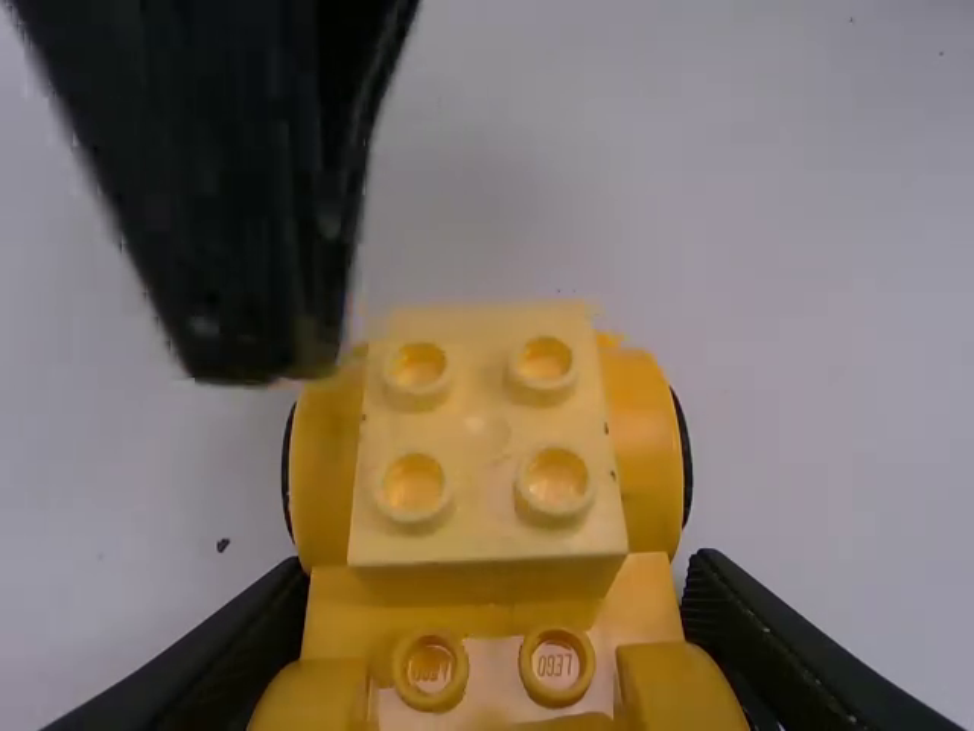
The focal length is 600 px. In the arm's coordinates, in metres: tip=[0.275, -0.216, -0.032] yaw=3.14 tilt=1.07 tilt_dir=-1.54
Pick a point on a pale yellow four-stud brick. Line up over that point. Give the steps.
Pale yellow four-stud brick: at (487, 446)
Going straight down, the gripper lands at: (503, 587)
Offset right in the image ≈ 0.000 m
Offset up in the image ≈ 0.008 m
Image right, in the arm's axes = (cos(yaw), sin(yaw)) = (cos(3.14), sin(3.14)) = (-1.000, 0.002)
Image up, in the arm's axes = (-sin(yaw), cos(yaw)) = (-0.002, -1.000)
Move = offset right × image right + offset up × image up = 0.000 × (-1.000, 0.002) + 0.008 × (-0.002, -1.000) = (0.000, -0.008) m
Goal = tip + move = (0.275, -0.216) + (0.000, -0.008) = (0.275, -0.224) m
Distance to move = √(0.000² + (-0.008)²) = 0.008 m
Lined up to begin with (within 0.02 m)? 0.008 < 0.02, so yes
